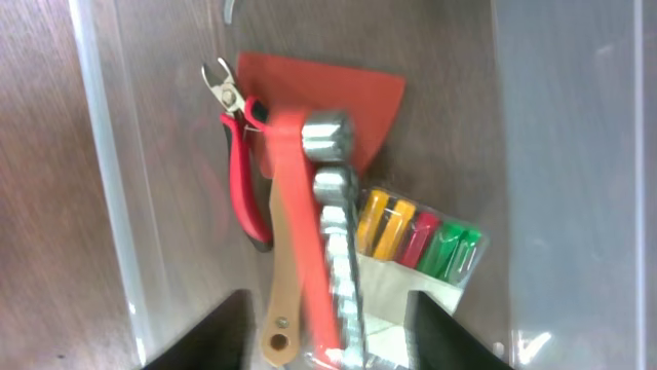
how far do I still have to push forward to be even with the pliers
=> Moving straight along its axis, the tool tip reaches the level of the pliers after 111 millimeters.
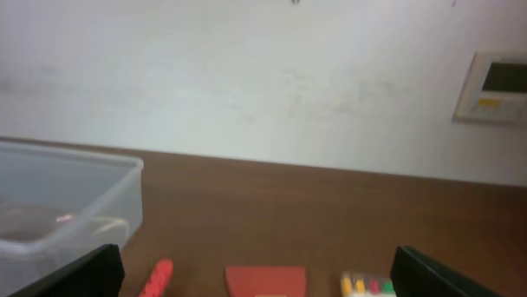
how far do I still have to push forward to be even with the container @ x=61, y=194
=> Moving straight along its axis, the tool tip reaches the level of the container @ x=61, y=194 after 277 millimeters.
